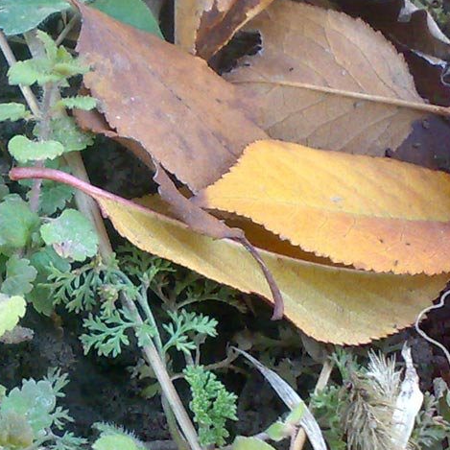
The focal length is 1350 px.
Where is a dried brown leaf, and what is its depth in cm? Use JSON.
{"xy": [362, 97], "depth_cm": 28.3}
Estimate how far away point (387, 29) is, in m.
0.295
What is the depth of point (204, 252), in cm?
26.6
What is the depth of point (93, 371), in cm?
27.9
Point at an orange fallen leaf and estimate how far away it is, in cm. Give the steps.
Position in the image: (296, 277)
Endpoints: (10, 175), (414, 319)
Span in the image = √((414 − 10)² + (319 − 175)²) = 429 px
True span ≈ 8.5 cm
Distance from the camera = focal length × true span ÷ span in the image = 1350 × 8.5 ÷ 429 = 26.7 cm
